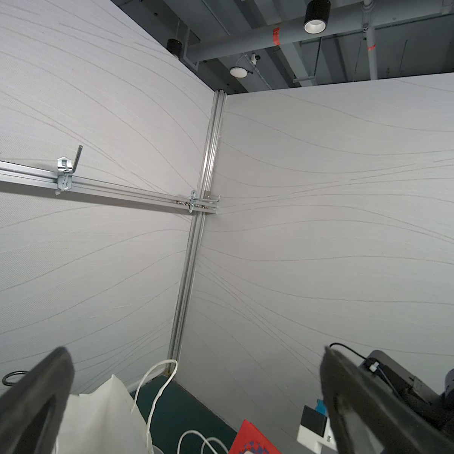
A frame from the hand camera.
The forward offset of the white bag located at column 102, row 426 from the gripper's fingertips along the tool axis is 15.9 cm.
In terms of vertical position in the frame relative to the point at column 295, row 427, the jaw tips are further up.
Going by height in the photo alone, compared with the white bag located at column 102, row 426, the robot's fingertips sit higher.
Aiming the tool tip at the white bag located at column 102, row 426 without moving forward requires 14.8 cm left and 37.1 cm down.
